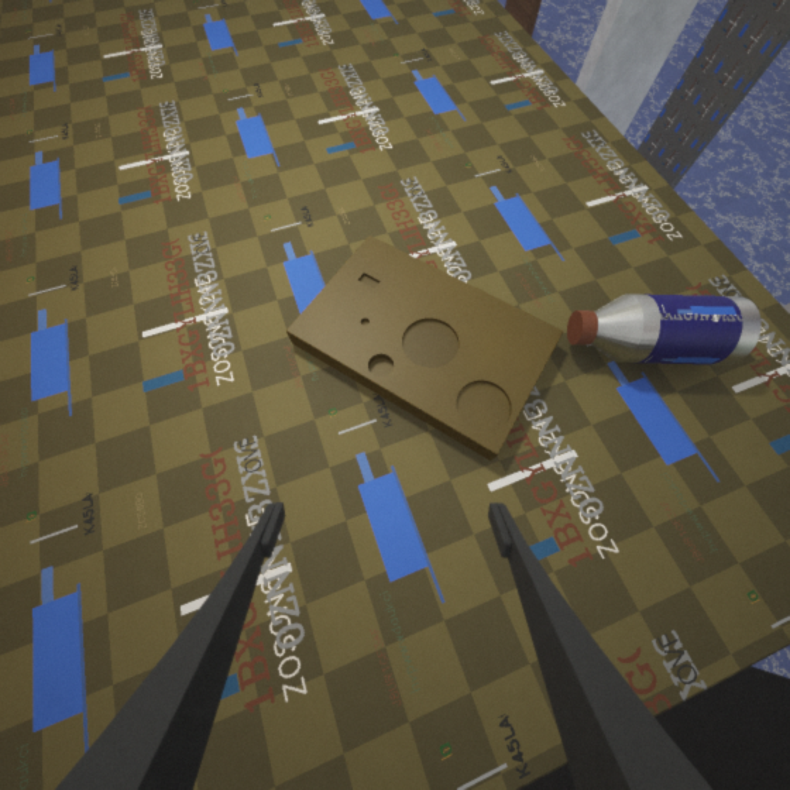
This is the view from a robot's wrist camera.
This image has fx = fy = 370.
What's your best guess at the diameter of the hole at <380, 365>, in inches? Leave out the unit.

1

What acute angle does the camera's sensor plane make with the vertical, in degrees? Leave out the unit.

67

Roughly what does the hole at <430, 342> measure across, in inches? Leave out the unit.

2

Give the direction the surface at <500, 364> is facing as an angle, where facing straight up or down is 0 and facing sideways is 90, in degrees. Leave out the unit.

0

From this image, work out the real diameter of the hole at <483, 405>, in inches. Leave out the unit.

2

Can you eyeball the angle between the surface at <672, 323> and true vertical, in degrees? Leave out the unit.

66

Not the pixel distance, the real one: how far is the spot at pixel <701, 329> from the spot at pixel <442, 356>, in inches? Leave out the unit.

8

